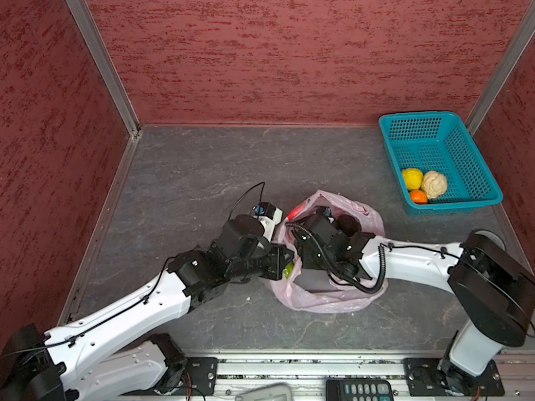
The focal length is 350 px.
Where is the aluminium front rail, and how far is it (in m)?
(245, 371), 0.768 m
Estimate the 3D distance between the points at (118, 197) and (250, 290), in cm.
50.8
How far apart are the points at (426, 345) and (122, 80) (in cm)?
113.4
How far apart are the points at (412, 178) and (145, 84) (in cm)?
88.2
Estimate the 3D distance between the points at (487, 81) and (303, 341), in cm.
96.2
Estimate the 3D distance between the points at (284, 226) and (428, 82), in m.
0.722
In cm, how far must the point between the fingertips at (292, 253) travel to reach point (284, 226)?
8.9
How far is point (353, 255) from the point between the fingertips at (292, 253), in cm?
17.7
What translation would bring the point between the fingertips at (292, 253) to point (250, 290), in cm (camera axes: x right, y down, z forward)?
-10.3, 11.6, 9.7
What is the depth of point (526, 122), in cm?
100.3
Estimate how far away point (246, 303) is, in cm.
85.7
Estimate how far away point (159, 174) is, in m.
1.106
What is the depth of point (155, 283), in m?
0.526
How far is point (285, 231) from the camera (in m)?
0.733
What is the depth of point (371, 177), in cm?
111.0
